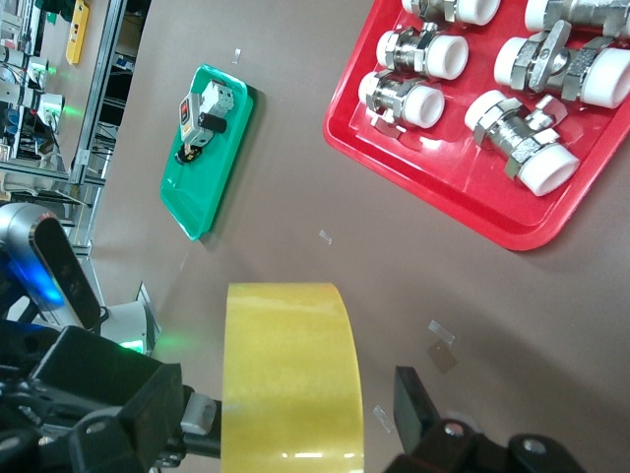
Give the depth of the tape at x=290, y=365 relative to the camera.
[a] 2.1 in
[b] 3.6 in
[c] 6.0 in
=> c
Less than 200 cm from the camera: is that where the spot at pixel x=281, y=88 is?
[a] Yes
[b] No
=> a
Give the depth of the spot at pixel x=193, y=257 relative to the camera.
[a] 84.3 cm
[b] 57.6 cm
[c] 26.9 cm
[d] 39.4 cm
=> a
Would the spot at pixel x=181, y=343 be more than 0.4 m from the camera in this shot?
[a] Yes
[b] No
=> a
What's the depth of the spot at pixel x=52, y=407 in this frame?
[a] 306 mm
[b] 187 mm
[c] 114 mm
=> b
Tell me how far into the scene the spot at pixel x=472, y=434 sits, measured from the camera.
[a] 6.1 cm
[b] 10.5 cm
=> b
